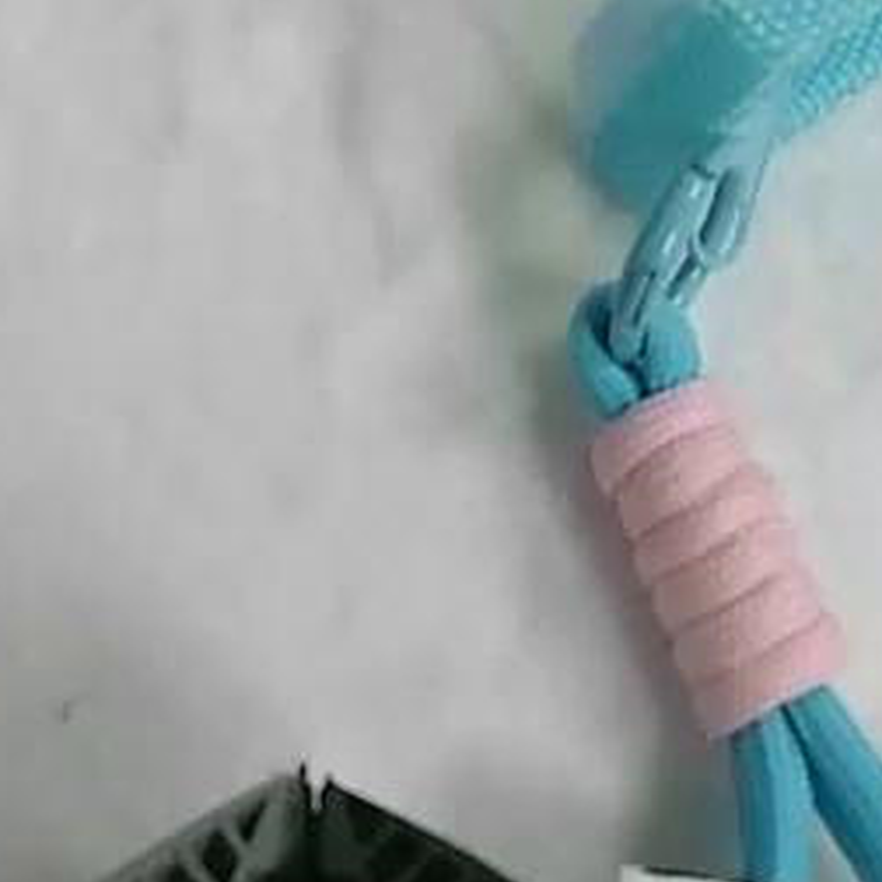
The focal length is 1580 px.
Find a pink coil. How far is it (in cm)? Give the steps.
Location: (722, 568)
Opposite edges: (653, 401), (779, 701)
Size in the image = √((779 − 653)² + (701 − 401)²) = 325 px
Physical size ≈ 3.2 cm
Depth = focal length × physical size / size in the image = 1580 × 3.2 / 325 = 15.6 cm
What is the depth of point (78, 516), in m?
0.16
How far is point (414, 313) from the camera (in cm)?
16.9
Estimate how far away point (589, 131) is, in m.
0.17
